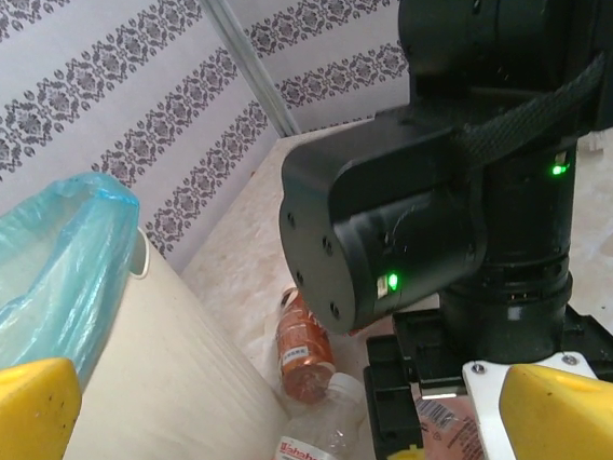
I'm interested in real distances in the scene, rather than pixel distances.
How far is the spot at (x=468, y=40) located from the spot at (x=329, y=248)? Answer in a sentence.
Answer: I'd say 0.089 meters.
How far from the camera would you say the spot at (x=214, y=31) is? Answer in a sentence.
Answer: That's 0.877 meters.
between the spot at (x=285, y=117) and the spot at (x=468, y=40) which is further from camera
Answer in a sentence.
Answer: I'd go with the spot at (x=285, y=117).
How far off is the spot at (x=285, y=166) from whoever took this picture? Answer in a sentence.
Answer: It's roughly 0.158 meters from the lens.
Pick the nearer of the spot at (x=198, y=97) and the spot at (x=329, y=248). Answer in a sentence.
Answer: That's the spot at (x=329, y=248).
